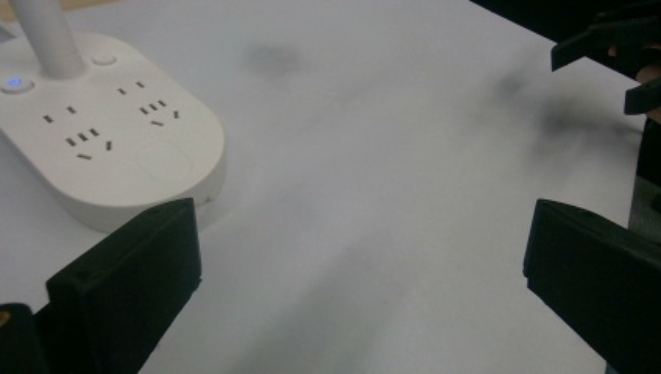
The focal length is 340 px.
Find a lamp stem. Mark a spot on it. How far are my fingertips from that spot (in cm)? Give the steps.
Where the fingertips would meet: at (359, 209), depth ~ 11.4 cm
Lamp stem: at (45, 36), depth ~ 19.3 cm
Ahead = object depth - fingertip depth = 19.3 - 11.4 = 7.9 cm
Right of the fingertips ~ -17.3 cm
Down from the fingertips ~ -9.4 cm
Distance = sqrt(ahead**2 + right**2 + down**2) = sqrt(7.9**2 + (-17.3)**2 + (-9.4)**2) = 21.2 cm
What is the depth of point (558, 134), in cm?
35.9
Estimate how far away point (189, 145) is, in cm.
20.4
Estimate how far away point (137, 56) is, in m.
0.24
